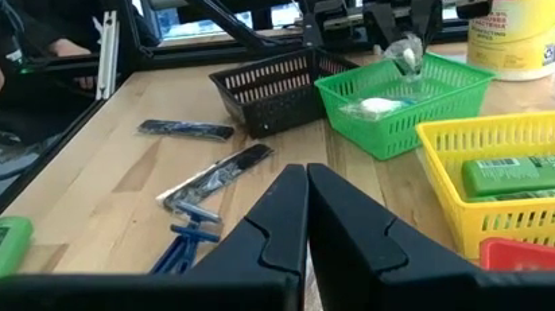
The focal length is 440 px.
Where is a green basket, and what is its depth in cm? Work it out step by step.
Position in the image: (464, 90)
Opposite edges: (332, 125), (492, 78)
Apparent size = √((492 − 332)² + (125 − 78)²) = 167 px
Actual size ≈ 16.7 cm
Distance from the camera = focal length × actual size ÷ apparent size = 440 × 16.7 ÷ 167 = 44.0 cm
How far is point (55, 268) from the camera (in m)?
0.342
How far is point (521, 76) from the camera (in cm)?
54.0
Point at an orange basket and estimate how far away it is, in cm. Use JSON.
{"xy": [508, 256], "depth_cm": 23.9}
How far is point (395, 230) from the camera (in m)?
0.070
